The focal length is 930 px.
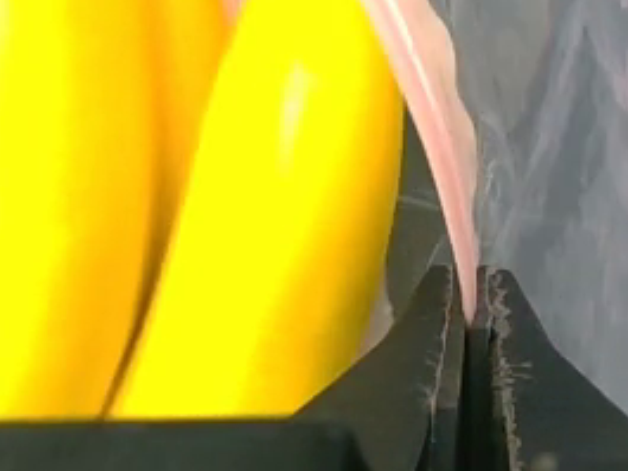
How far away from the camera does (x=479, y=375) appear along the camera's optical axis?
0.102m

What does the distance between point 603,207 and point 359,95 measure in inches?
8.11

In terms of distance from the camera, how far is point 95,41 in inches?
5.12

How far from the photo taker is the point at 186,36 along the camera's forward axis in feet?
0.477

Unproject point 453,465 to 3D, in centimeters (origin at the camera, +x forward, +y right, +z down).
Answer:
(8.3, 1.2, 2.0)

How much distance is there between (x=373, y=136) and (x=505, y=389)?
53mm

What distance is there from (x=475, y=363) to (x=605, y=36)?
0.836ft

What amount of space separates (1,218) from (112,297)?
0.019 meters

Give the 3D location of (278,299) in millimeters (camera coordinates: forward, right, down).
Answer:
(134, -5, 9)

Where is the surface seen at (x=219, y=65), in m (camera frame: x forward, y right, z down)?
(0.150, -0.014, -0.027)

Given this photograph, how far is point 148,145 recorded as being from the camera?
0.138 m

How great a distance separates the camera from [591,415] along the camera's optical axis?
0.287 ft

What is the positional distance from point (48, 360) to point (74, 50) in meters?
0.041

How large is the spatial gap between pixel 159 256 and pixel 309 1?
1.71 inches

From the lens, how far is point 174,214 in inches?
5.69

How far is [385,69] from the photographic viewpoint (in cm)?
13.5

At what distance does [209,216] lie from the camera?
13.5 cm

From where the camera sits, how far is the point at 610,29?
328mm
